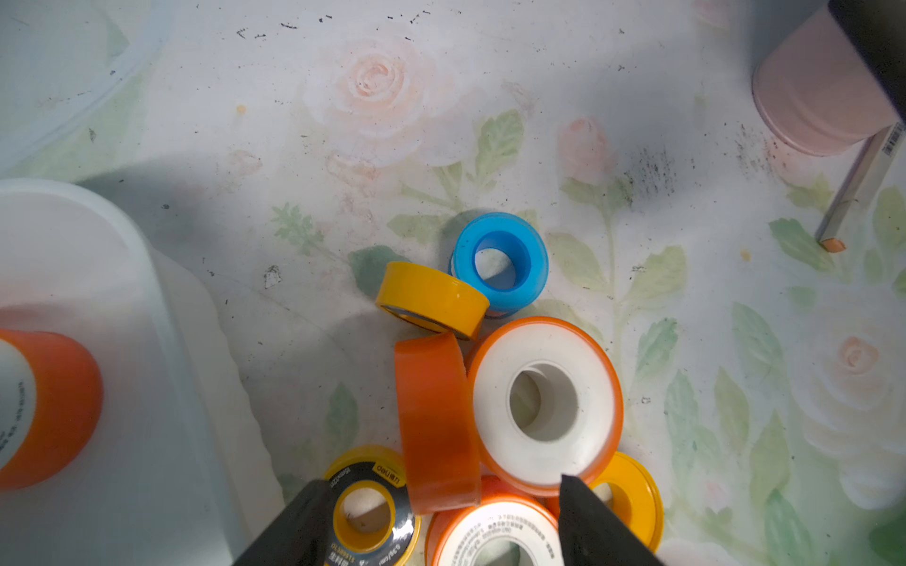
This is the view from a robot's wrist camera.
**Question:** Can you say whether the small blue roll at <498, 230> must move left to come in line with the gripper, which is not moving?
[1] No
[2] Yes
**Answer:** 2

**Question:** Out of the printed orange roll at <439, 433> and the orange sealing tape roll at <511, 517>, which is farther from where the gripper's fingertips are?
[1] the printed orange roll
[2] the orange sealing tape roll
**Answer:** 2

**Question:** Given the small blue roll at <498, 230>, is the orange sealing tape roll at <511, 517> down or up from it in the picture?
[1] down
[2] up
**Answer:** 1

